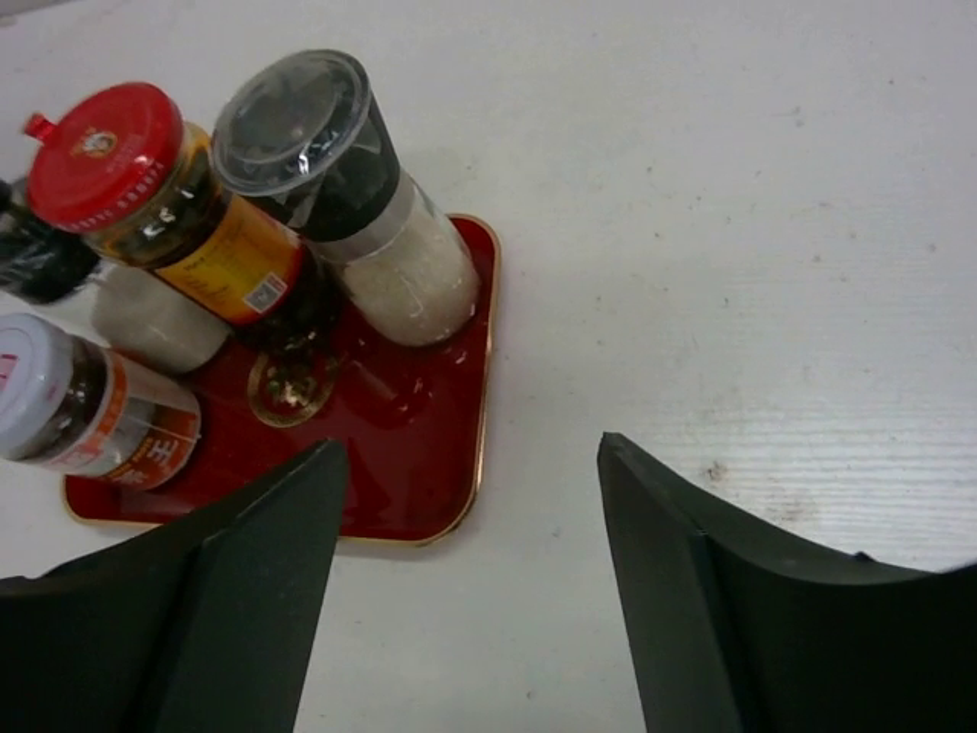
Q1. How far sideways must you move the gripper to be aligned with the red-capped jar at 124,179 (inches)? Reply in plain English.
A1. The left/right gap between the gripper fingers and the red-capped jar at 124,179 measures 4.9 in left.

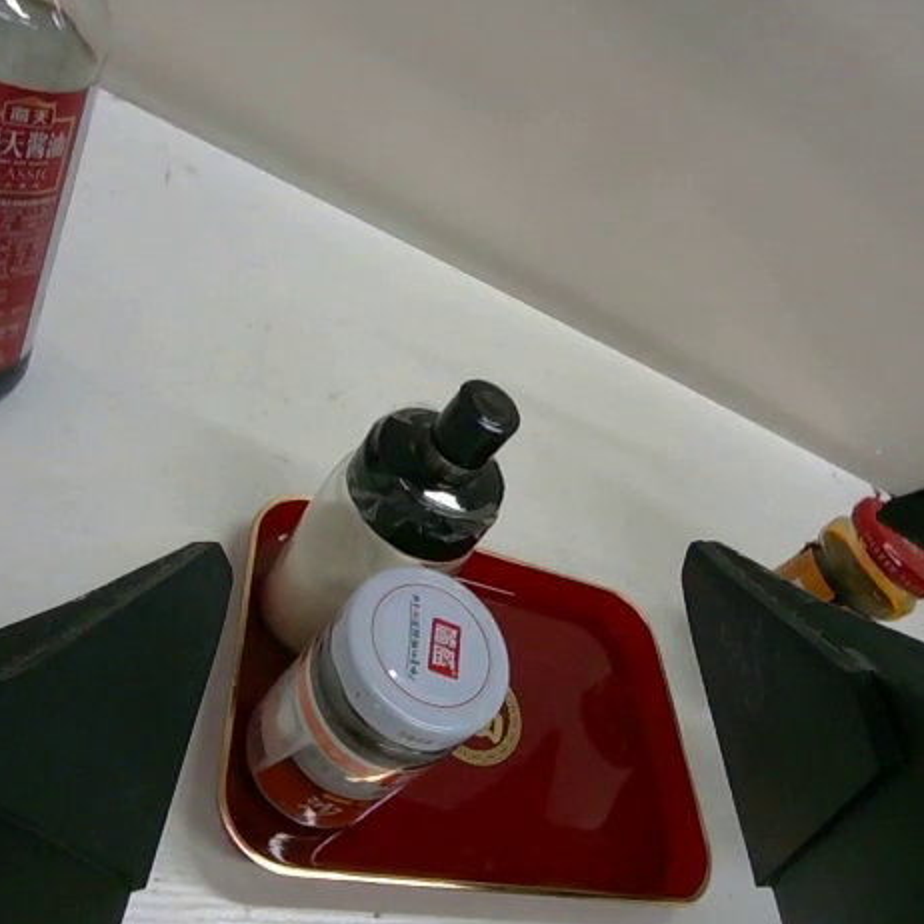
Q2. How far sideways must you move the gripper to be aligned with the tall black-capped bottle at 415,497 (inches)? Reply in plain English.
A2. The left/right gap between the gripper fingers and the tall black-capped bottle at 415,497 measures 0.7 in left.

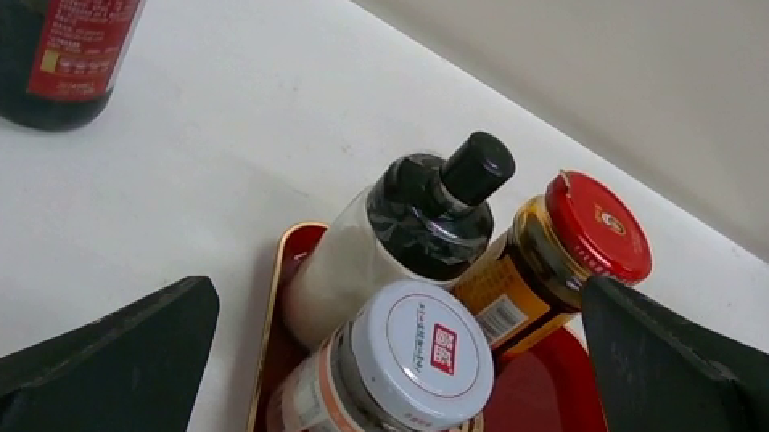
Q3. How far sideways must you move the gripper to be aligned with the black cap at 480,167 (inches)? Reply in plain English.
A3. The left/right gap between the gripper fingers and the black cap at 480,167 measures 1.2 in right.

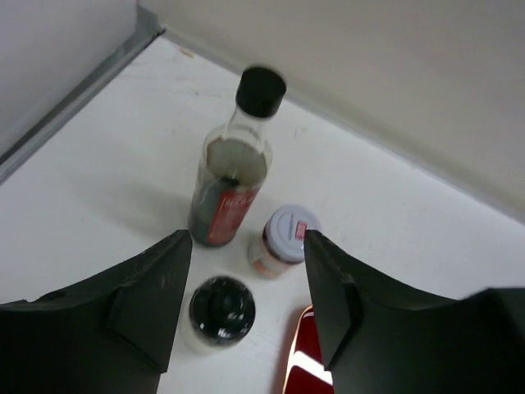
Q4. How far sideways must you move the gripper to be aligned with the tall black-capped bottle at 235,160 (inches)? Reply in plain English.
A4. The left/right gap between the gripper fingers and the tall black-capped bottle at 235,160 measures 0.5 in left.

